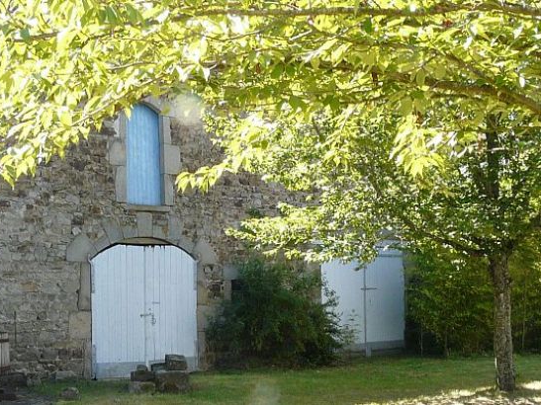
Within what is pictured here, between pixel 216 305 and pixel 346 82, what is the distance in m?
7.90

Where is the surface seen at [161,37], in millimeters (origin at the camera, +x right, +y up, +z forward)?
(-601, 915, 5061)

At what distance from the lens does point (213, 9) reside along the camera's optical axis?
482 cm

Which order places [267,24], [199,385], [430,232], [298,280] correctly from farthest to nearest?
[298,280] → [199,385] → [430,232] → [267,24]

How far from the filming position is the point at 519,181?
9319 millimetres

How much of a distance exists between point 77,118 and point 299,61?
1.33 metres

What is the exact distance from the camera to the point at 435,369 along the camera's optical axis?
13.4 meters

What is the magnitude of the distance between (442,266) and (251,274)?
3.54 meters

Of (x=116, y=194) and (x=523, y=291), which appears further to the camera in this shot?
(x=523, y=291)

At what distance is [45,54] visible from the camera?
5.13 m

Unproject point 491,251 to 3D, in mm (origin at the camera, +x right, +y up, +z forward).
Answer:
(2323, -517, 9913)

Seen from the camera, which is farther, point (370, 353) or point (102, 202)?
point (370, 353)

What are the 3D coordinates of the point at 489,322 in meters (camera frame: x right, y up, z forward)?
(3.64, -2.01, 15.68)

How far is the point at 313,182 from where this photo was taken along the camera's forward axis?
9.81 metres

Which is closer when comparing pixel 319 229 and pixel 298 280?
pixel 319 229

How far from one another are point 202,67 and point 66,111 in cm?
92

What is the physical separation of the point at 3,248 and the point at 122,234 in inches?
67.2

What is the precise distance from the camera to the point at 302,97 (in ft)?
17.2

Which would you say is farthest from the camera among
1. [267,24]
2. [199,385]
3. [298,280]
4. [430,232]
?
[298,280]

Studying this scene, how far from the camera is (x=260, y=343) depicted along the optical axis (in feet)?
42.4

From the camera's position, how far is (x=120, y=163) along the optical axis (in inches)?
486

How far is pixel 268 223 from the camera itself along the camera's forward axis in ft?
33.9

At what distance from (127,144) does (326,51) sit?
788 cm
